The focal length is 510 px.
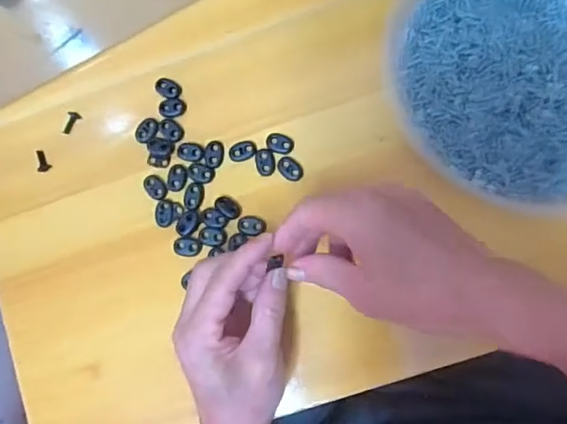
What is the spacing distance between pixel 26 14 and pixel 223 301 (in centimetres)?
33.0

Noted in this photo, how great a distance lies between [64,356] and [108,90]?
22.3 cm

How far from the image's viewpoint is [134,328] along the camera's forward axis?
43.1cm

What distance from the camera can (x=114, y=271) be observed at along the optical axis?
442 millimetres

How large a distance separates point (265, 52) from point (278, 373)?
258mm

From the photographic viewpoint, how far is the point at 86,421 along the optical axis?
407 mm

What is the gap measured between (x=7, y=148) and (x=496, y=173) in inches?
15.11

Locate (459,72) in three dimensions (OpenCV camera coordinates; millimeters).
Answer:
(129, -103, 375)

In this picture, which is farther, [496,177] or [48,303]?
[48,303]

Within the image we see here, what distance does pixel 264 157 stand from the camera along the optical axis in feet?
1.34

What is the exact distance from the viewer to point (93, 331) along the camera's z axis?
1.406 feet

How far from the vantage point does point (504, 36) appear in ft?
1.21

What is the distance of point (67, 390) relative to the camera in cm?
41.0

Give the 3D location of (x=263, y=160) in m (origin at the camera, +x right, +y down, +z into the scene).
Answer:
(-0.016, -0.041, 0.408)

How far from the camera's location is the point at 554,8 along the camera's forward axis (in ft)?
1.23

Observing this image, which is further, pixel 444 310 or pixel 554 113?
pixel 554 113

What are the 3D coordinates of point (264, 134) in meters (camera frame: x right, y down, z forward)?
(-0.015, -0.062, 0.409)

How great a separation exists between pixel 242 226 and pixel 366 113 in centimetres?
13.3

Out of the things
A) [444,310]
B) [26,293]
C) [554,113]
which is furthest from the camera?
[26,293]

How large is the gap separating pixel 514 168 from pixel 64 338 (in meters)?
0.38

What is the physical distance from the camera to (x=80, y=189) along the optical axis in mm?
441

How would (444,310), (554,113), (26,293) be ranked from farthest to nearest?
(26,293) > (554,113) > (444,310)

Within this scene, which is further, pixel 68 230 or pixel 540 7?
pixel 68 230
